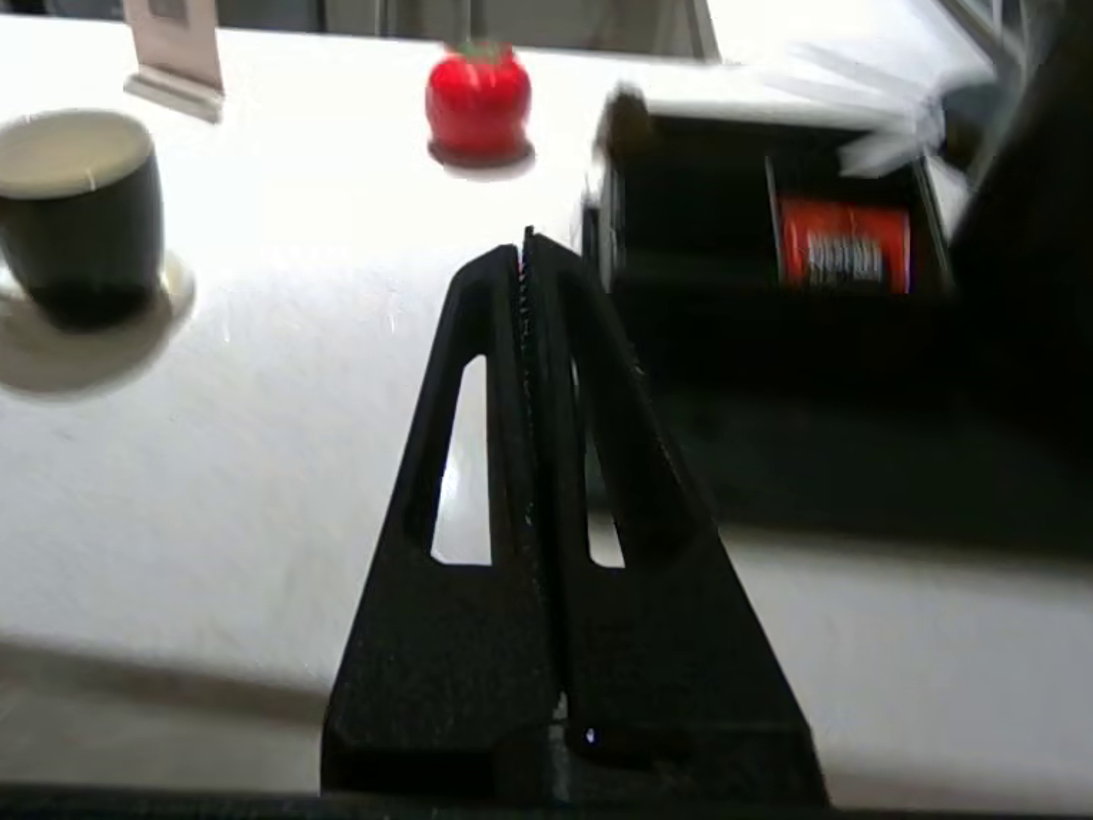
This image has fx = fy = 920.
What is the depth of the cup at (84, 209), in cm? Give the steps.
True span ≈ 11.5 cm
Edge pixels: (6, 124), (158, 288)
Span in pixels = √((158 − 6)² + (288 − 124)²) = 224 px
Distance from the camera = focal length × true span ÷ span in pixels = 920 × 11.5 ÷ 224 = 47.2 cm
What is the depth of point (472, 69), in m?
0.613
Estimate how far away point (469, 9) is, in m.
1.546
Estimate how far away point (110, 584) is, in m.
0.372
